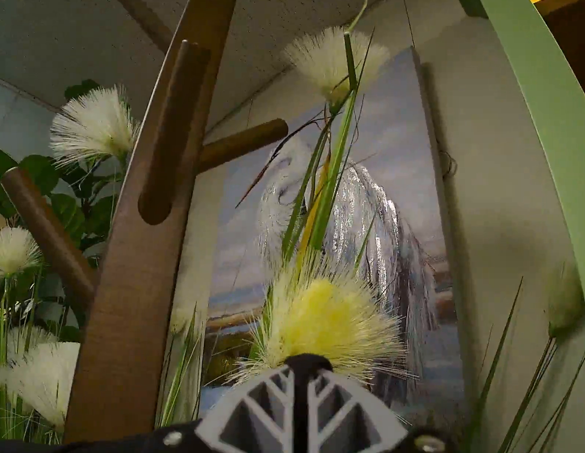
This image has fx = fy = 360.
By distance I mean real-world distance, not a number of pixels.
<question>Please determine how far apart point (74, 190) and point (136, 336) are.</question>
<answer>117.4 centimeters</answer>
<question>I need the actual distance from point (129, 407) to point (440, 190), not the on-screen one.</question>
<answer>60.8 centimeters</answer>
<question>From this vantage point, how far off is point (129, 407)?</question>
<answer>22.4 centimeters</answer>
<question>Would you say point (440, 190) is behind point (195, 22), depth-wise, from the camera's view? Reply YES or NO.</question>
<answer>YES</answer>
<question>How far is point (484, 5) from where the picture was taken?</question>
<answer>39.9 centimeters</answer>
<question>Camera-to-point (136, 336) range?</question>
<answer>24.8 centimeters</answer>
